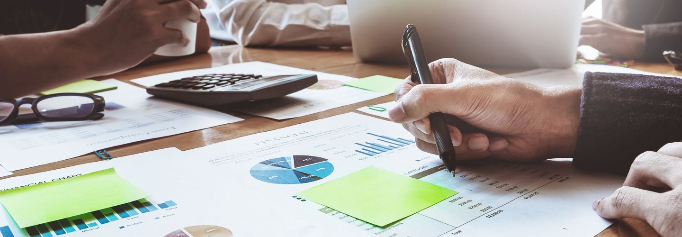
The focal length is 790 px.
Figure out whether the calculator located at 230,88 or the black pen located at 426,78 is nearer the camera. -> black pen
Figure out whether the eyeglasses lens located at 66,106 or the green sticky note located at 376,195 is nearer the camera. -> green sticky note
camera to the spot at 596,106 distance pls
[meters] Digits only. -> 0.54
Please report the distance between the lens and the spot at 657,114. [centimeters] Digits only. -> 53
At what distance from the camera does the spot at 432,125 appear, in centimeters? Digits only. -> 54
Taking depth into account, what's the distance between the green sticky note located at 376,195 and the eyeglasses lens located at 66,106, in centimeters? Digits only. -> 37
